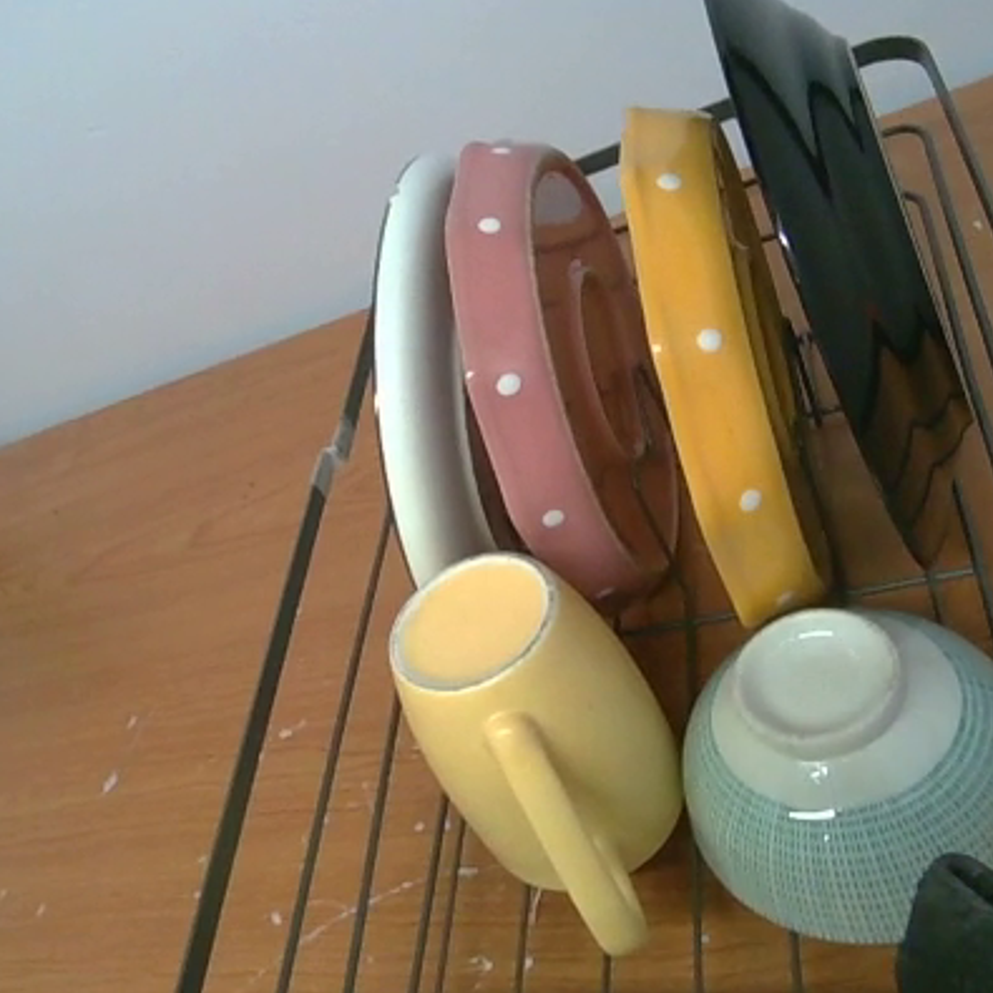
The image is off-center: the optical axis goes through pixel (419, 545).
> quick one: x, y, z of the yellow mug from the camera in cm? axes x right, y down, z forward.
(3.3, 4.9, 28.4)
